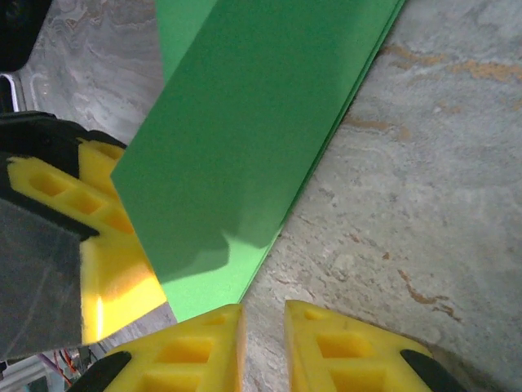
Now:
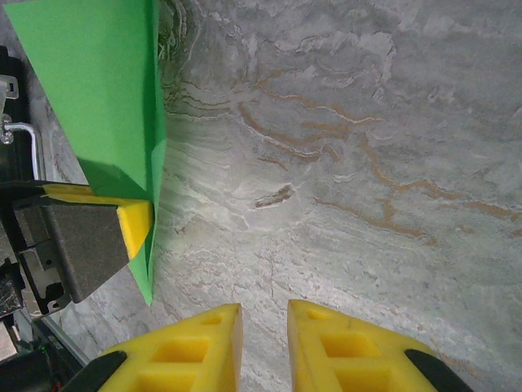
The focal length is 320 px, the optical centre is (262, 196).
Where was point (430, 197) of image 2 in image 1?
[400, 68]
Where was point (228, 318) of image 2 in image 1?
on the gripper
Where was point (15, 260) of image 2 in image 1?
out of view
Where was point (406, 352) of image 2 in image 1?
on the gripper
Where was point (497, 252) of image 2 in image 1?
[492, 137]
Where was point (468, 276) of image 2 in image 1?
[449, 178]
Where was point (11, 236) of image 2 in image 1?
out of view
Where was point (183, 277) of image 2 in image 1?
hidden
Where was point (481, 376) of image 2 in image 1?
[461, 316]
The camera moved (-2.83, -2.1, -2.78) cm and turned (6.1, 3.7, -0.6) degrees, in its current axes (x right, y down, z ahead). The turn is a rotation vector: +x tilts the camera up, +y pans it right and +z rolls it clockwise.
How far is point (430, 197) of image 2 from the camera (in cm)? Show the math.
Same point in image 1: (400, 68)
Lens distortion: small
Corrected for the turn = (400, 68) rotated by (-6.1, -3.7, 0.6) degrees = (373, 110)
Disparity in y = 110 - 197 = -87 px
Pixels from centre = 110 - 196 = -86 px
Depth = (focal length · move down - pixels from centre · move ahead) / disparity = (320 · (-2.1) - (-86) · (-2.78)) / (-87) = (-672 - 239.08) / (-87) = -911.08 / (-87) = 10.5 cm
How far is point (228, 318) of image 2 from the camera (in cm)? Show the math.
Same point in image 1: it moves with the camera, so can't triangulate
Estimated depth ≈ 7.9 cm
